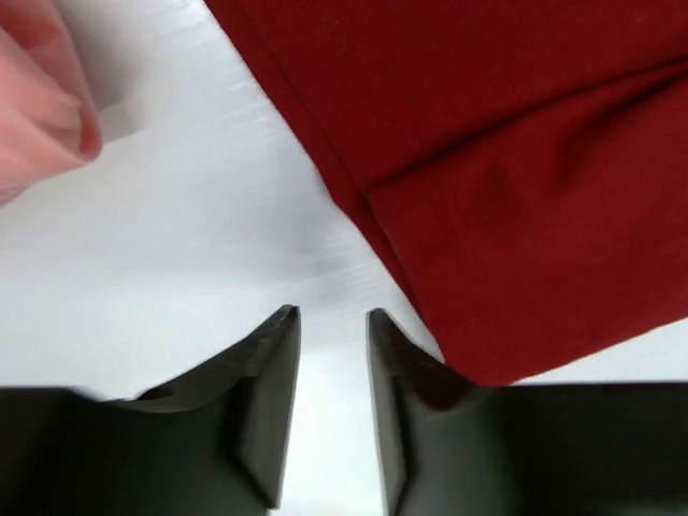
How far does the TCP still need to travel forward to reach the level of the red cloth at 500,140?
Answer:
That'd be 3.3 cm.
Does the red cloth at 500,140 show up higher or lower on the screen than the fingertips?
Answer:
The red cloth at 500,140 is higher in the image.
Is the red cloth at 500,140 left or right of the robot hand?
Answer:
The answer is right.
